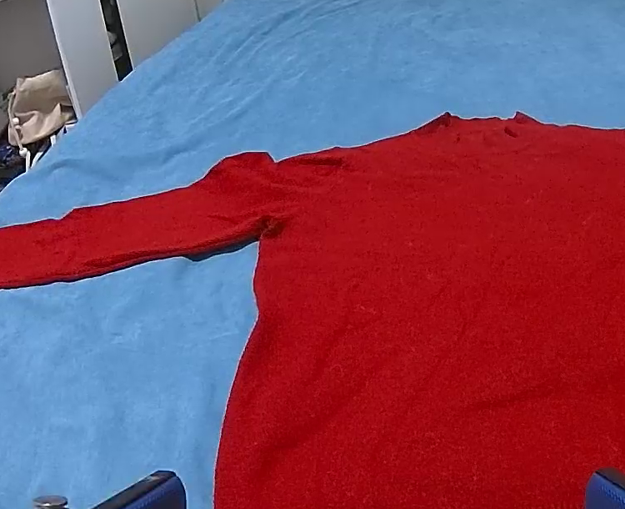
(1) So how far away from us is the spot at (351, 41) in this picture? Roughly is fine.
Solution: 104 centimetres
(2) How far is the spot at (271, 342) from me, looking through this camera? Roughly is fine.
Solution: 38 centimetres
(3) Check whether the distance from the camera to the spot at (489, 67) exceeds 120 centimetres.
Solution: nope
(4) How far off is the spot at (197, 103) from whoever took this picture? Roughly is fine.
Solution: 86 centimetres
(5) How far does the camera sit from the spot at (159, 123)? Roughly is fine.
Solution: 82 centimetres
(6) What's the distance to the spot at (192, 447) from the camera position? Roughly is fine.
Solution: 35 centimetres
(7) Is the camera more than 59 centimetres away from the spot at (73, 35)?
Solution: yep
